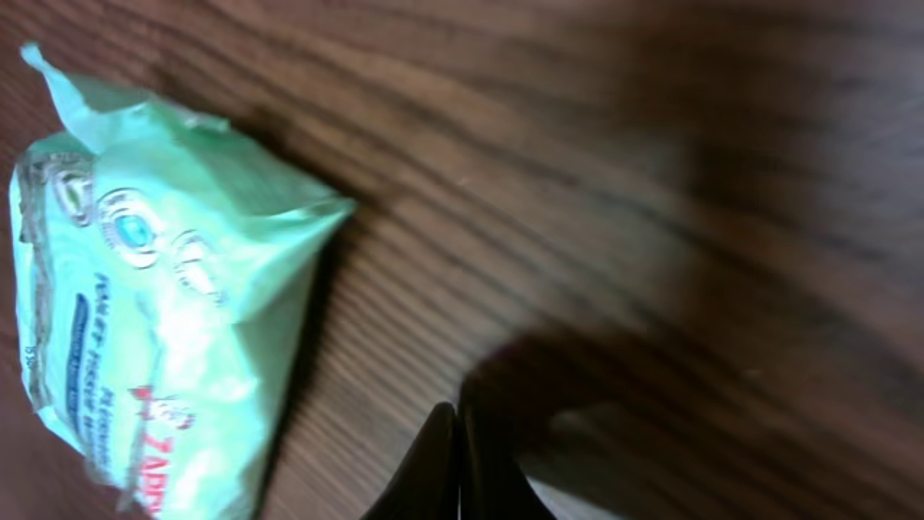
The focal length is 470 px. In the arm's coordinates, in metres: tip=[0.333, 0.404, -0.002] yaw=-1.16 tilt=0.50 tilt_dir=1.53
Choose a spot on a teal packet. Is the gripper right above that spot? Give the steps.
Teal packet: pixel (175, 228)
Where the gripper would land: (467, 417)
Offset right in the image ≈ -0.042 m
Offset up in the image ≈ 0.040 m
Image right, in the arm's axes = (cos(yaw), sin(yaw)) = (cos(-1.16), sin(-1.16)) = (0.399, -0.917)
Image up, in the arm's axes = (-sin(yaw), cos(yaw)) = (0.917, 0.399)
Move = offset right * image right + offset up * image up = -0.042 * (0.399, -0.917) + 0.040 * (0.917, 0.399) = (0.020, 0.054) m
Target = tip + move = (0.333, 0.404) + (0.020, 0.054) = (0.353, 0.458) m
Length of the move = sqrt(0.020^2 + 0.054^2) = 0.058 m
Lined up (within 0.02 m)? 0.058 >= 0.02, so no
